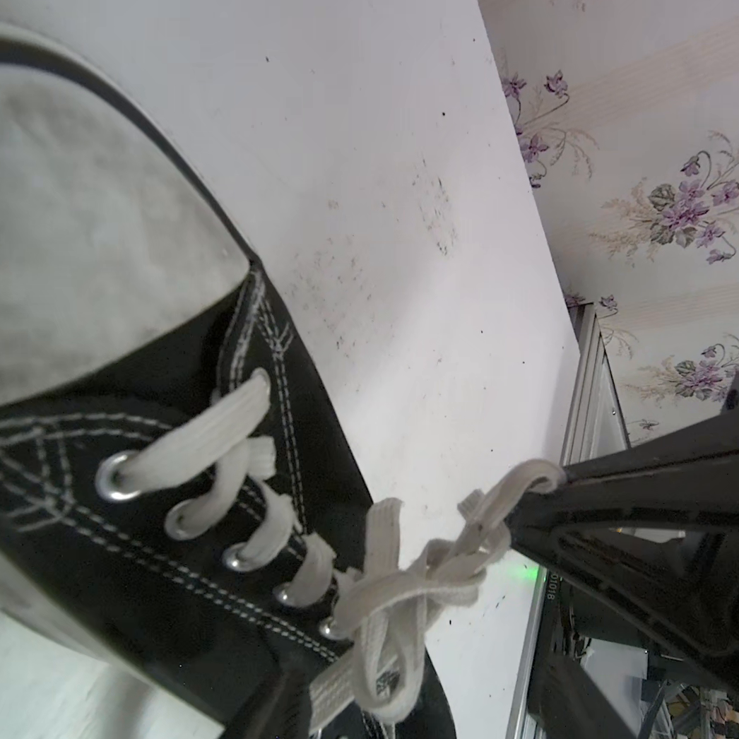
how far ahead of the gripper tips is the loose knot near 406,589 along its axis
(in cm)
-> 1.9 cm
